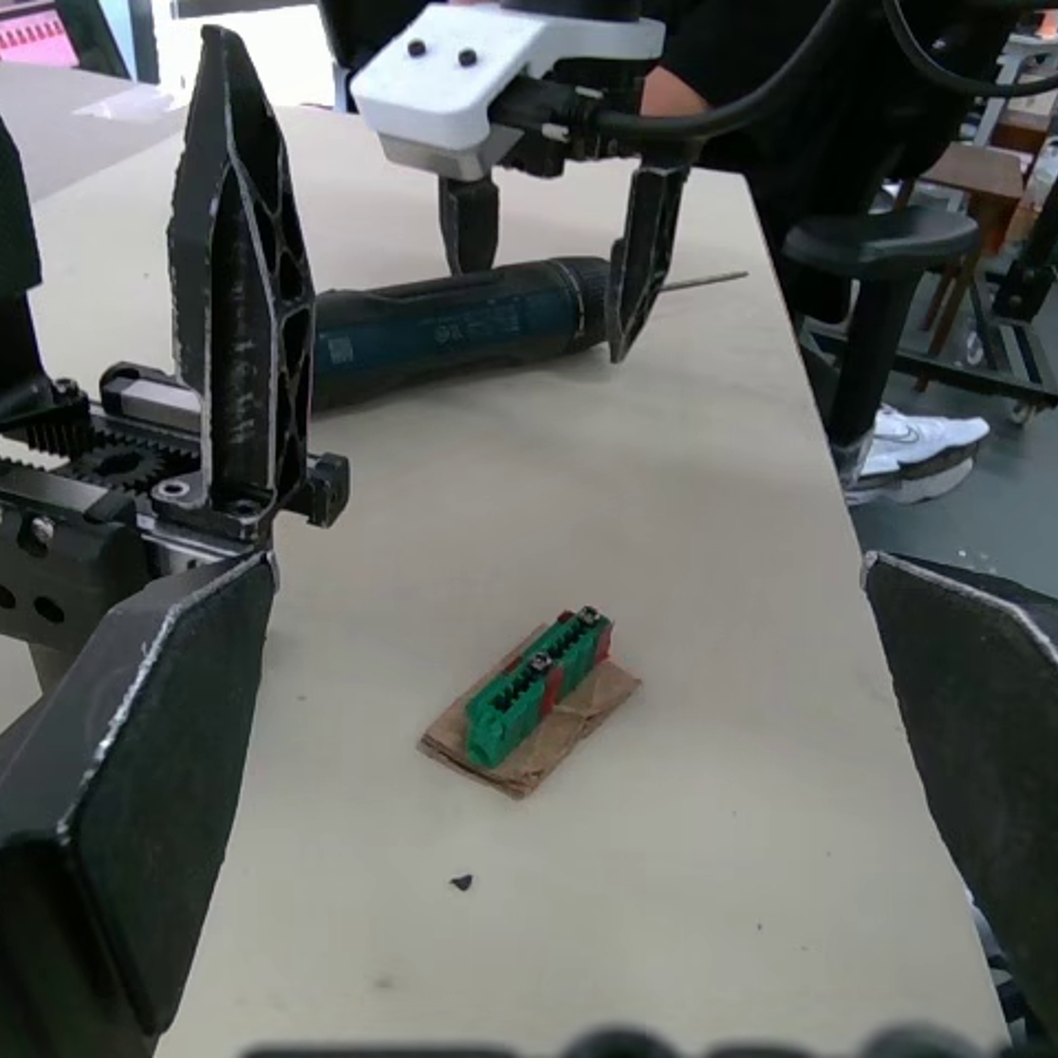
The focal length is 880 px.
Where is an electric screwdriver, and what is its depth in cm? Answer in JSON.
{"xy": [516, 314], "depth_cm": 33.4}
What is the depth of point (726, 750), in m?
0.209
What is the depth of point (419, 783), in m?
0.193
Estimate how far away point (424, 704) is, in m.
0.213
